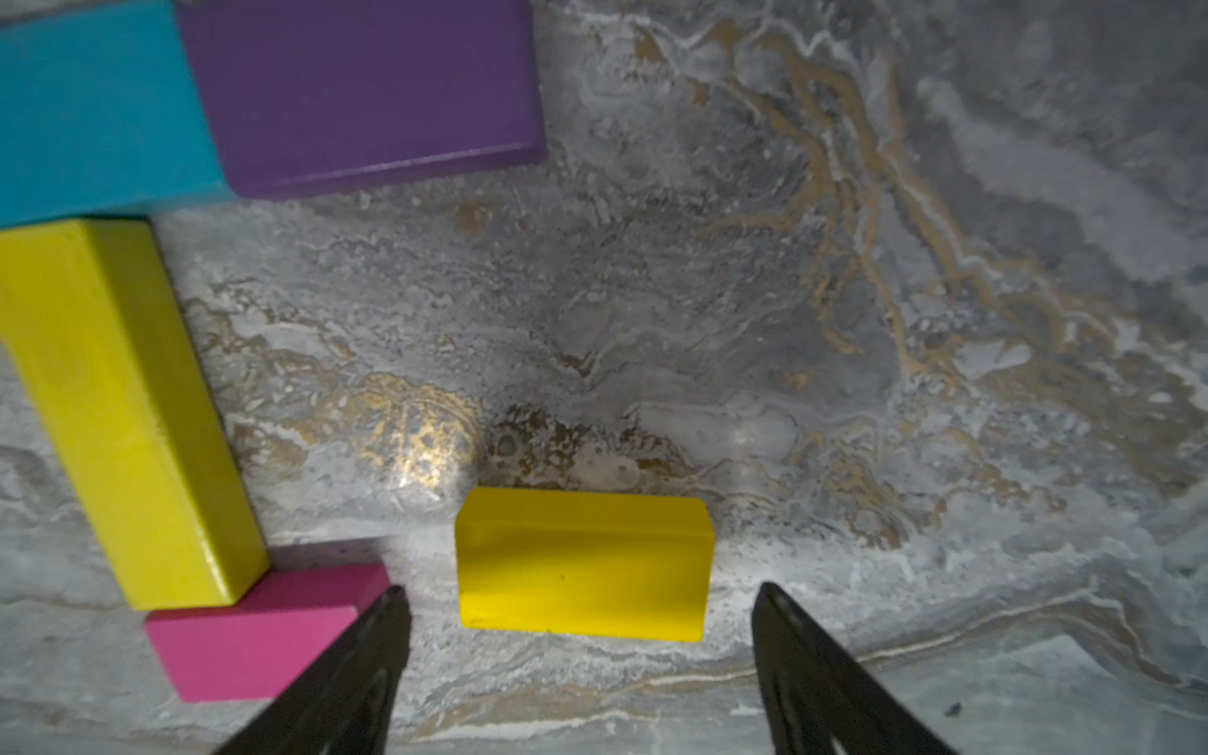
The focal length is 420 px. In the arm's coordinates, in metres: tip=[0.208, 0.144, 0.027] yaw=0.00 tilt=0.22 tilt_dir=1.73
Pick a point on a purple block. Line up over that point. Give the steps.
Purple block: pixel (365, 90)
Going straight down, the gripper lands at: (590, 587)
Error right in the picture: about -0.041 m
Error up in the picture: about 0.099 m
Picture right, in the arm's axes = (cos(yaw), sin(yaw)) = (cos(0.00), sin(0.00)) = (1.000, 0.000)
Picture up, in the arm's axes = (-sin(yaw), cos(yaw)) = (0.000, 1.000)
Move = error right * picture right + error up * picture up = -0.041 * (1.000, 0.000) + 0.099 * (0.000, 1.000) = (-0.041, 0.099) m
Goal = tip + move = (0.208, 0.144) + (-0.041, 0.099) = (0.167, 0.243) m
Distance to move = sqrt((-0.041)^2 + 0.099^2) = 0.107 m
Lined up to begin with (within 0.02 m)? 0.107 >= 0.02, so no
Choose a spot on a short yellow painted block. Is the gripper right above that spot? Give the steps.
Short yellow painted block: pixel (581, 562)
Going straight down, the gripper lands at: (590, 587)
Error right in the picture: about -0.002 m
Error up in the picture: about 0.006 m
Picture right, in the arm's axes = (cos(yaw), sin(yaw)) = (cos(0.00), sin(0.00)) = (1.000, 0.000)
Picture up, in the arm's axes = (-sin(yaw), cos(yaw)) = (0.000, 1.000)
Move = error right * picture right + error up * picture up = -0.002 * (1.000, 0.000) + 0.006 * (0.000, 1.000) = (-0.002, 0.006) m
Goal = tip + move = (0.208, 0.144) + (-0.002, 0.006) = (0.206, 0.150) m
Distance to move = sqrt((-0.002)^2 + 0.006^2) = 0.006 m
Lined up (within 0.02 m)? 0.006 < 0.02, so yes
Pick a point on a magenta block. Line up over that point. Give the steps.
Magenta block: pixel (261, 635)
Going straight down, the gripper lands at: (590, 587)
Error right in the picture: about -0.086 m
Error up in the picture: about -0.018 m
Picture right, in the arm's axes = (cos(yaw), sin(yaw)) = (cos(0.00), sin(0.00)) = (1.000, 0.000)
Picture up, in the arm's axes = (-sin(yaw), cos(yaw)) = (0.000, 1.000)
Move = error right * picture right + error up * picture up = -0.086 * (1.000, 0.000) + (-0.018) * (0.000, 1.000) = (-0.086, -0.018) m
Goal = tip + move = (0.208, 0.144) + (-0.086, -0.018) = (0.122, 0.126) m
Distance to move = sqrt((-0.086)^2 + (-0.018)^2) = 0.088 m
Lined up to begin with (within 0.02 m)? 0.088 >= 0.02, so no
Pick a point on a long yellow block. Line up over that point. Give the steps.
Long yellow block: pixel (124, 405)
Going straight down, the gripper lands at: (590, 587)
Error right in the picture: about -0.106 m
Error up in the picture: about 0.041 m
Picture right, in the arm's axes = (cos(yaw), sin(yaw)) = (cos(0.00), sin(0.00)) = (1.000, 0.000)
Picture up, in the arm's axes = (-sin(yaw), cos(yaw)) = (0.000, 1.000)
Move = error right * picture right + error up * picture up = -0.106 * (1.000, 0.000) + 0.041 * (0.000, 1.000) = (-0.106, 0.041) m
Goal = tip + move = (0.208, 0.144) + (-0.106, 0.041) = (0.102, 0.185) m
Distance to move = sqrt((-0.106)^2 + 0.041^2) = 0.114 m
Lined up to begin with (within 0.02 m)? 0.114 >= 0.02, so no
